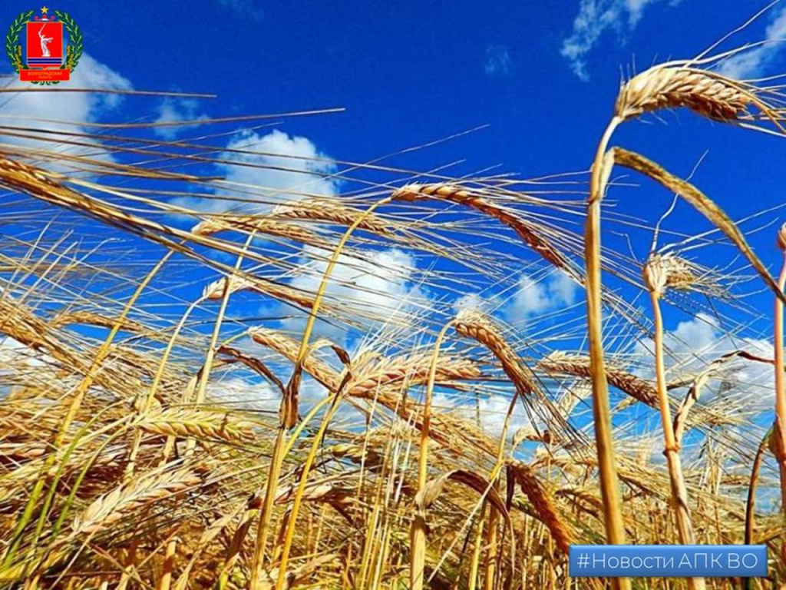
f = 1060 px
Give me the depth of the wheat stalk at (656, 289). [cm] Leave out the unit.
58.1
